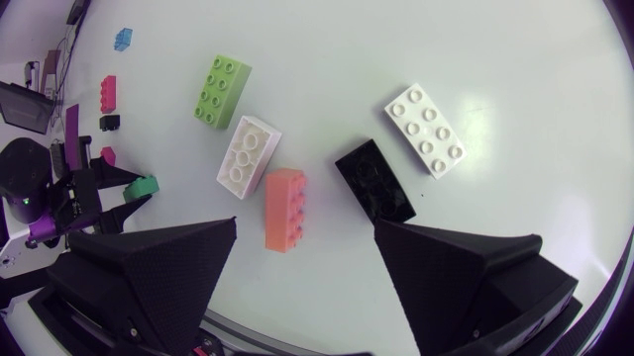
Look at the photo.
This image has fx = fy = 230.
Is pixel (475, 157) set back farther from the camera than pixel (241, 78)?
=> No
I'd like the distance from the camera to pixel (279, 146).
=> 7.5 inches
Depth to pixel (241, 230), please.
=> 8.6 inches
